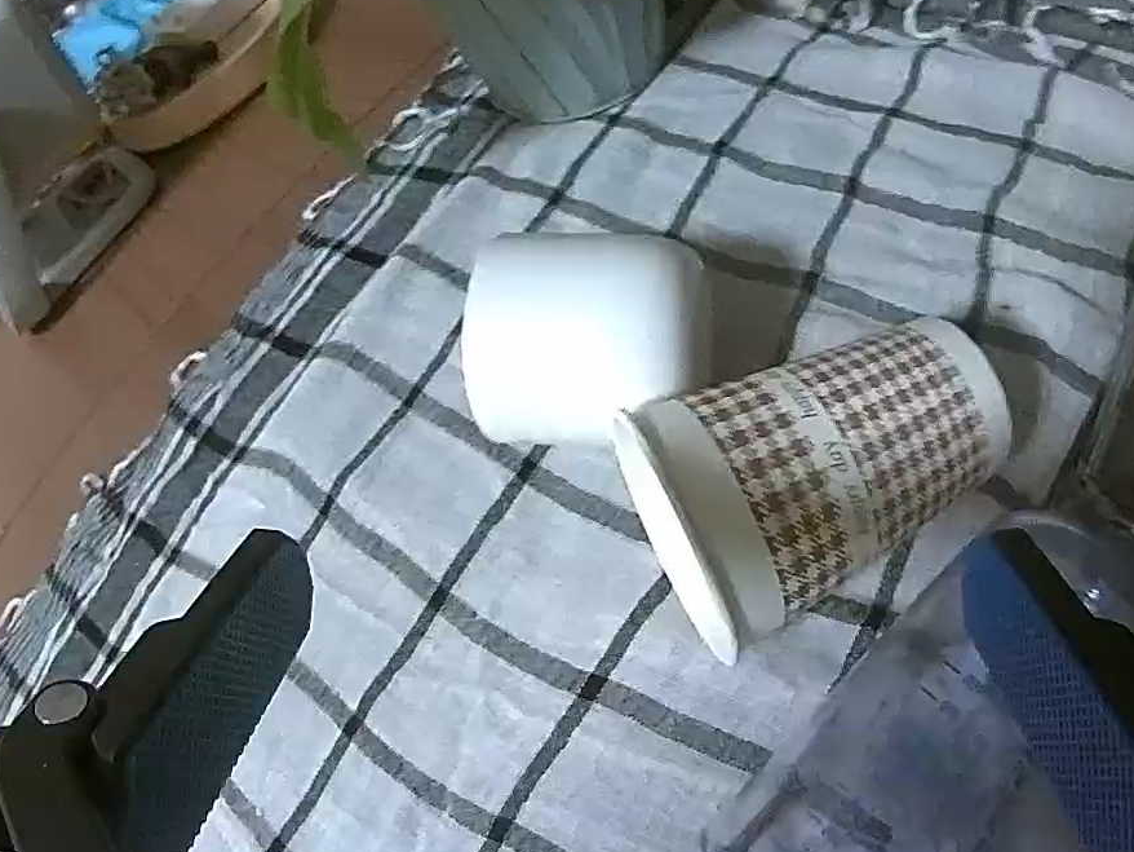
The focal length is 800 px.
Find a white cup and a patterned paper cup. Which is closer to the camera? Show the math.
White cup: at (583, 327), depth ~ 22.1 cm
Patterned paper cup: at (776, 480), depth ~ 17.3 cm
Comparison: 17.3 < 22.1
Answer: patterned paper cup
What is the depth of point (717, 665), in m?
0.21
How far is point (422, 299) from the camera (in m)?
0.32
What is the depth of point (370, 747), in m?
0.21
